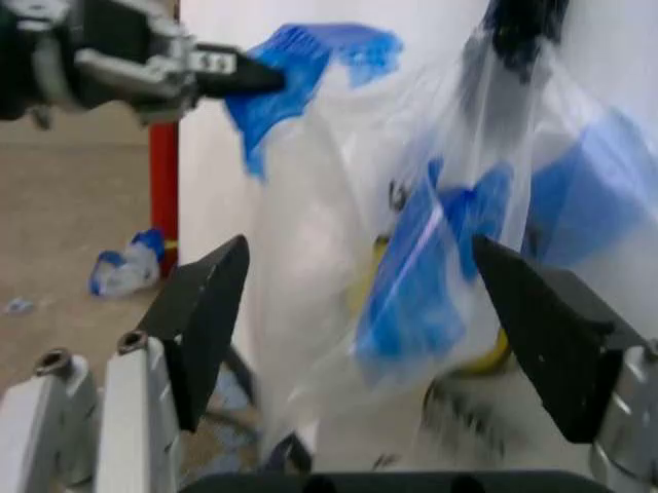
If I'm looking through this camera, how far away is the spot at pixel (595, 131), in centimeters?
The depth is 25.8 centimeters.
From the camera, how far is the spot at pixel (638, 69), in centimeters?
Looks like 24.6 centimeters.
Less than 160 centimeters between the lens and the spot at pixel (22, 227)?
Yes
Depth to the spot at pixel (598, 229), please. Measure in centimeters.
Estimated at 26.2 centimeters.
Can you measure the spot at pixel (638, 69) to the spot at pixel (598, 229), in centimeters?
Close to 9.2 centimeters.
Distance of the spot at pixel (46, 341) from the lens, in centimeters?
Looks like 74.4 centimeters.
